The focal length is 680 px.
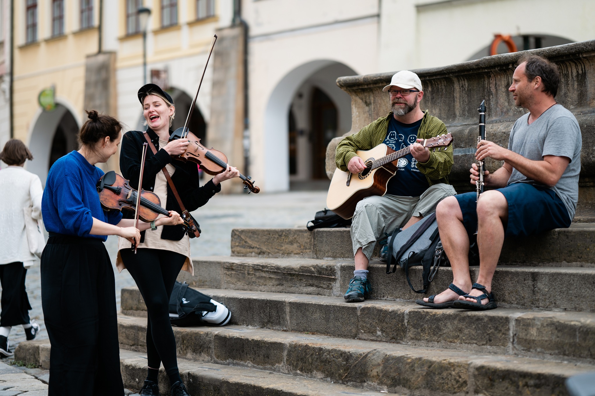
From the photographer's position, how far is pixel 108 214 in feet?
12.3

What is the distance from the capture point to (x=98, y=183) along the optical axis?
3.63m

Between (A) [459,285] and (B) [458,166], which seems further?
(B) [458,166]

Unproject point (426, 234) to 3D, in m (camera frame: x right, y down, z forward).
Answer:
(0.81, 0.23, 4.27)

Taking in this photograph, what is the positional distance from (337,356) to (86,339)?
1.35 metres

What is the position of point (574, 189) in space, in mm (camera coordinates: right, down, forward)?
(1555, -47, 3820)

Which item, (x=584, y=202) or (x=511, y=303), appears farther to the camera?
(x=584, y=202)

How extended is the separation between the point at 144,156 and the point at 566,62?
9.59ft

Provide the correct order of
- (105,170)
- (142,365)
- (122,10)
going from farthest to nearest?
(122,10), (105,170), (142,365)

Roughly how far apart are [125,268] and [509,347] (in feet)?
7.18

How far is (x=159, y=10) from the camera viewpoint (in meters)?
20.0

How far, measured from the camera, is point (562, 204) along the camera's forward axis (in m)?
3.80

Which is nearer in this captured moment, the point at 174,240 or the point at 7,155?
the point at 174,240

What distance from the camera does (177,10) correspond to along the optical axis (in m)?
19.5

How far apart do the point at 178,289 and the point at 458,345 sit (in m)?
2.03

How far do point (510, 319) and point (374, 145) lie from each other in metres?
1.80

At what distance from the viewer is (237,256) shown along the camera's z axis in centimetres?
567

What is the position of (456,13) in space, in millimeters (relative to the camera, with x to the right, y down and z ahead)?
(3295, -3809, 14086)

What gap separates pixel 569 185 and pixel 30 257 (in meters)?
4.14

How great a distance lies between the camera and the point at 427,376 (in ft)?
11.2

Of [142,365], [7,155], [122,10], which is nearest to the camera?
[142,365]

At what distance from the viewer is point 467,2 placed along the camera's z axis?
13.9 metres

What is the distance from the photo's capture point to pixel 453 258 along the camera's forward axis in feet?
12.6
